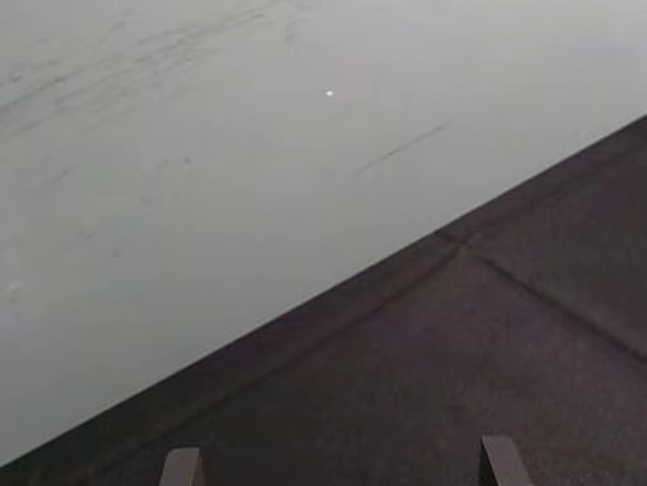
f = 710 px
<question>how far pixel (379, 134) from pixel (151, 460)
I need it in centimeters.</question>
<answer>That's roughly 39.8 cm.</answer>
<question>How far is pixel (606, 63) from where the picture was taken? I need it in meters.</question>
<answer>That's 0.797 m.</answer>
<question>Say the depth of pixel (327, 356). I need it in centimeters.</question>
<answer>Pixel (327, 356) sits about 49.5 cm away.</answer>
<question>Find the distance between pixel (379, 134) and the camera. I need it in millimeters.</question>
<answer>Roughly 731 mm from the viewpoint.</answer>
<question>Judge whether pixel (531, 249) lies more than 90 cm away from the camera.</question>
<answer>No.</answer>
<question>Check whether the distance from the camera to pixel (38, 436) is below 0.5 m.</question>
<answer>No.</answer>
